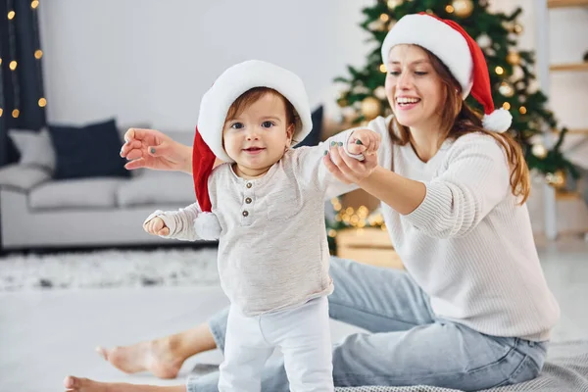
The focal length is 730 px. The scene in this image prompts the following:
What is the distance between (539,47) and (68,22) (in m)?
3.54

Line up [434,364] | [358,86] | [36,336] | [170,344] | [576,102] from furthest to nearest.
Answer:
[576,102] > [358,86] > [36,336] > [170,344] > [434,364]

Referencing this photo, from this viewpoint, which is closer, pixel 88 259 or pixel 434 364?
pixel 434 364

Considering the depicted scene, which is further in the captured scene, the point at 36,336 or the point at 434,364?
the point at 36,336

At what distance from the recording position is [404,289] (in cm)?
202

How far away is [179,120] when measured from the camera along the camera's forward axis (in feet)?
19.0

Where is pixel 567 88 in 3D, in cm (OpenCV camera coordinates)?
(186, -73, 495)

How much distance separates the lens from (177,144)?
178cm

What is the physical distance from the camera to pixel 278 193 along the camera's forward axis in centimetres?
146

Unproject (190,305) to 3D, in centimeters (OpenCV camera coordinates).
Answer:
(-46, 48, 323)

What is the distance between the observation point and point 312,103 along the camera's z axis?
572 centimetres

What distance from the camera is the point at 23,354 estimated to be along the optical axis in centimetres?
258

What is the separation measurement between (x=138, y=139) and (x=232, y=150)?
35 cm

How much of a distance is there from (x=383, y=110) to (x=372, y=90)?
0.12 metres

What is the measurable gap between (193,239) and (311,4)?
4.32 m

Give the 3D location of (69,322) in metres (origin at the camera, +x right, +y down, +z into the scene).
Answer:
(-0.93, 0.52, 3.01)

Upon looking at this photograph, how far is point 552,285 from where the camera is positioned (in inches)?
133

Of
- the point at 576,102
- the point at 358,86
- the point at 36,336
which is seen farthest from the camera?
the point at 576,102

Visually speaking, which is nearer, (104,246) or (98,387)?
(98,387)

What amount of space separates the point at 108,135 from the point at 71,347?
2647 mm

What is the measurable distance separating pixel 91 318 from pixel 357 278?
58.1 inches

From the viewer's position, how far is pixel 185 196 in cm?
461

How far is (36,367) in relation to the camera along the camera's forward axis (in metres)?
2.43
